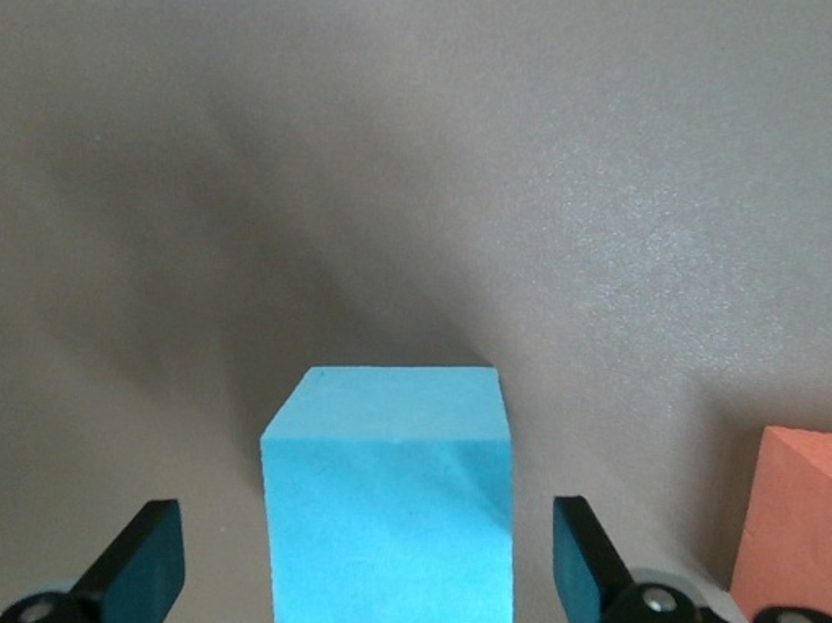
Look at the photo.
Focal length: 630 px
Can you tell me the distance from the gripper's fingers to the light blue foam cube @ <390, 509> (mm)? 18 millimeters.
